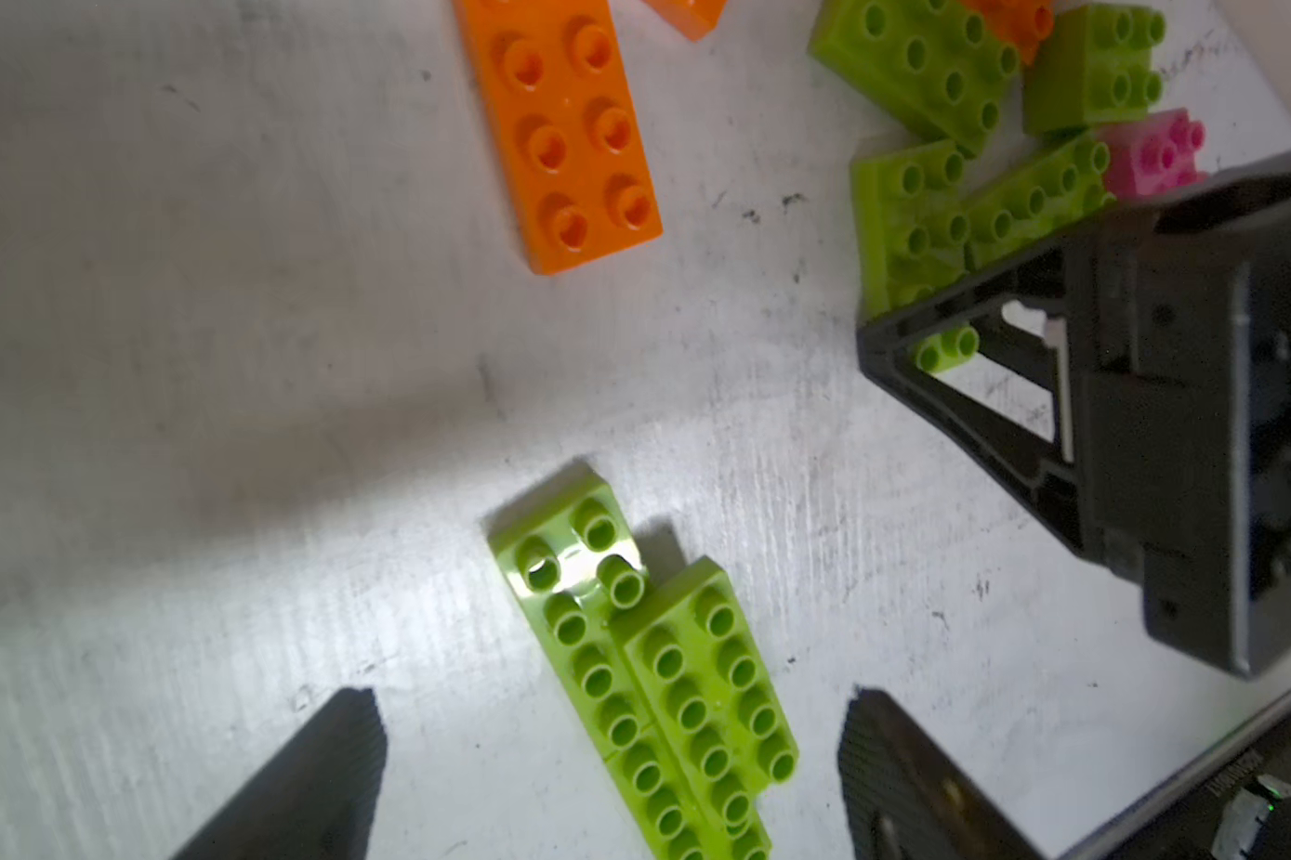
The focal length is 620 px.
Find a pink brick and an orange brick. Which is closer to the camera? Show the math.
Pink brick: at (1158, 145), depth ≈ 19.5 cm
Orange brick: at (533, 6), depth ≈ 12.9 cm
Comparison: 12.9 < 19.5
Closer to the camera: orange brick
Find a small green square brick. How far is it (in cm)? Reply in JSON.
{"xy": [916, 52], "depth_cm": 16.6}
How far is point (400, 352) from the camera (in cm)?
13.8
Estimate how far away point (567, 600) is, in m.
0.149
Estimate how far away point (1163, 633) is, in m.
0.113
